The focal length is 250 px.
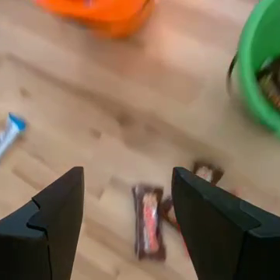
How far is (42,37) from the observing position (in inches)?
15.77

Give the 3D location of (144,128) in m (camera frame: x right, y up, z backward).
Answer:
(0.005, 0.017, -0.365)

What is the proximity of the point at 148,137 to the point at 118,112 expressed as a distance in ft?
0.19

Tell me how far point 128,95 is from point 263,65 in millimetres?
175

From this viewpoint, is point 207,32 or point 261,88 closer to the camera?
point 261,88

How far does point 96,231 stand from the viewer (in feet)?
1.21

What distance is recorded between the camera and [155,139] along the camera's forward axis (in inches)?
14.24

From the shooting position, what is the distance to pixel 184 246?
348 mm

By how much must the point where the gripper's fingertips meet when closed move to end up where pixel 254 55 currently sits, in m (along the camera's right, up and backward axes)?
(0.119, 0.105, -0.164)

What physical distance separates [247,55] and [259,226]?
185 mm

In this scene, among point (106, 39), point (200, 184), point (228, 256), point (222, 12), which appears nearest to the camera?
point (228, 256)

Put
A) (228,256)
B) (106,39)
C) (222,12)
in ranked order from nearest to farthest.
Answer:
(228,256) → (222,12) → (106,39)

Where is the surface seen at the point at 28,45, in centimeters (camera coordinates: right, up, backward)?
(-18.7, 15.9, -40.4)

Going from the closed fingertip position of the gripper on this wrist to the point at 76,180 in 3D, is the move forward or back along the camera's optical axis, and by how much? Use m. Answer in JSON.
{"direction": "back", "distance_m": 0.021}

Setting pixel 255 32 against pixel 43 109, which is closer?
pixel 255 32

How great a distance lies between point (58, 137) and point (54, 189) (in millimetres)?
325

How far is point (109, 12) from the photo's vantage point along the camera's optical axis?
0.26 m

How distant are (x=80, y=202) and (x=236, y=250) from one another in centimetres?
5.4

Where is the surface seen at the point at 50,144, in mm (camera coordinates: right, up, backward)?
(-142, -8, -389)

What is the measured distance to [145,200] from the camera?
1.117 feet

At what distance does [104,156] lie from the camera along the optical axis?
0.37 m

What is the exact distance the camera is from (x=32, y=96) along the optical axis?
1.308 ft

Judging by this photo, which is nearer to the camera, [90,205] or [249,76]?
[249,76]

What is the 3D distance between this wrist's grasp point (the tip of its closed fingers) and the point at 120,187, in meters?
0.26

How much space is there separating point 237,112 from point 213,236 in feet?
0.96

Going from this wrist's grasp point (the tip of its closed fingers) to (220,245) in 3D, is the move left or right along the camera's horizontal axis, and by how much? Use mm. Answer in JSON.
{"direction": "right", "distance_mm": 25}

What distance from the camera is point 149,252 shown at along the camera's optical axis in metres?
0.34
